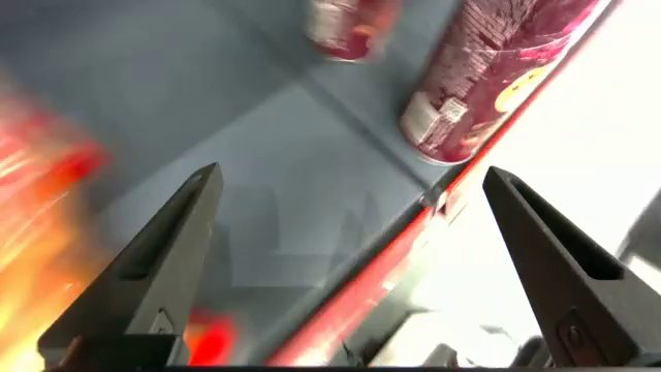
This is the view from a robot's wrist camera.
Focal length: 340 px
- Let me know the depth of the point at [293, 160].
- About 25.6 centimeters.
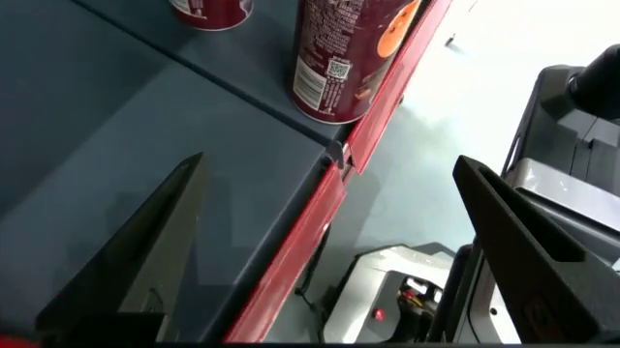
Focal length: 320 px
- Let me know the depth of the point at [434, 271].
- About 95.7 centimeters.
